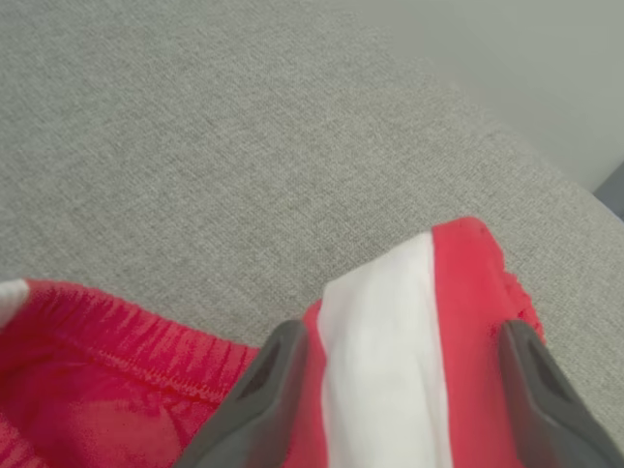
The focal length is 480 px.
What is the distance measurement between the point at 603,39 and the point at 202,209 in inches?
18.07

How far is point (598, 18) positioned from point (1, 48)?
47.1 centimetres

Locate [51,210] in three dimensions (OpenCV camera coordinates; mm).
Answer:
(-72, -6, 149)

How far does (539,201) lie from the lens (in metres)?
0.191

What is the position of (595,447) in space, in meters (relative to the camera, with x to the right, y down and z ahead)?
(0.042, 0.032, 0.063)

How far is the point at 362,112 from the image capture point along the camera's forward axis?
7.84 inches

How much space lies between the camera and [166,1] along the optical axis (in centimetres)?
21.6

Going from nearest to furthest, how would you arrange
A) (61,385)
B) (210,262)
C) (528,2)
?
(61,385) → (210,262) → (528,2)

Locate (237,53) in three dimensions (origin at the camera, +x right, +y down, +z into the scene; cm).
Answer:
(-2.8, -7.0, 20.4)

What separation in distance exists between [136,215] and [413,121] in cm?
11.5

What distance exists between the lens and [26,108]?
0.169m

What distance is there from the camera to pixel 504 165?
0.200m

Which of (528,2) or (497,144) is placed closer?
(497,144)

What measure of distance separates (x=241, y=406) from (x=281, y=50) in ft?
0.550

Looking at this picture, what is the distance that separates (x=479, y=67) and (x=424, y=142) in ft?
1.404

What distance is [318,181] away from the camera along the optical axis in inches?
6.76

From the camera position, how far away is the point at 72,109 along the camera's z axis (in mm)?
171

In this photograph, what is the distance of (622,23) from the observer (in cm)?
42.1

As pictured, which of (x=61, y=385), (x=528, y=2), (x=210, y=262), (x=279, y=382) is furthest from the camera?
(x=528, y=2)

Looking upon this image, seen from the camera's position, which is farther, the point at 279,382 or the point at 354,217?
the point at 354,217

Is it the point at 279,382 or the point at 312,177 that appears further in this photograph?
the point at 312,177

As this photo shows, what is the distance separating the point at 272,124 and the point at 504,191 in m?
0.095

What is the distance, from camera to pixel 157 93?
0.183m
